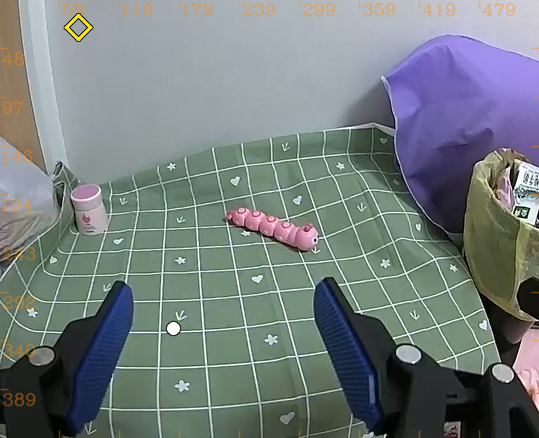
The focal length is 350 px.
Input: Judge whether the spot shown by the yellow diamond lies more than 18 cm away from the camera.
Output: Yes.
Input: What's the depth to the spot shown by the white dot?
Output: Relative to the camera, the spot shown by the white dot sits at a depth of 37.5 cm.
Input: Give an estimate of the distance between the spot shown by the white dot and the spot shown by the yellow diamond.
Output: Taking depth into account, the spot shown by the white dot and the spot shown by the yellow diamond are 45.5 cm apart.
